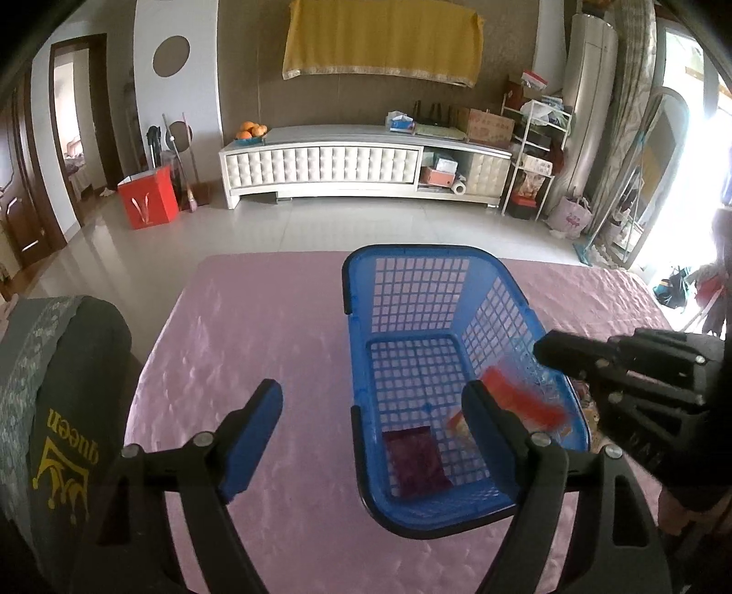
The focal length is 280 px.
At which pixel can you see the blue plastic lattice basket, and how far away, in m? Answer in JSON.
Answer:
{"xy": [407, 293], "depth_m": 0.332}

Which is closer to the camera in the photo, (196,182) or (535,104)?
(535,104)

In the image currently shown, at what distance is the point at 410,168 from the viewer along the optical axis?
1441mm

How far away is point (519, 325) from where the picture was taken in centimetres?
25.2

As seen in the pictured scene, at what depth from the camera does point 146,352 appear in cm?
81.2

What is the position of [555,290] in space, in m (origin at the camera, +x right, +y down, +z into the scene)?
(0.362, -0.032, 0.466)

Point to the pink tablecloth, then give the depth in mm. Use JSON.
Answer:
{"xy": [256, 329], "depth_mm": 363}

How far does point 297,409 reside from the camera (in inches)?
11.51

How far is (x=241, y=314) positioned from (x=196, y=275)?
150 mm

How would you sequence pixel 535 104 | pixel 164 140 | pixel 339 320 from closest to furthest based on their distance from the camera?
1. pixel 339 320
2. pixel 535 104
3. pixel 164 140

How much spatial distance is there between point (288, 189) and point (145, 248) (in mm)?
937

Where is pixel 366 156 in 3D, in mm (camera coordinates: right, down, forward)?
(-22, -811, 1371)

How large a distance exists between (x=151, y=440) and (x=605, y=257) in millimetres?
2278

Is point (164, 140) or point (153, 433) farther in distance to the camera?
point (164, 140)

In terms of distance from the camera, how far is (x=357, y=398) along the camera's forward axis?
0.180 meters

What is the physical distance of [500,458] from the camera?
70mm

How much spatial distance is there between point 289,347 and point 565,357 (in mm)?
309

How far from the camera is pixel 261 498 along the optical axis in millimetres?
217

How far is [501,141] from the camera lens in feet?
4.439
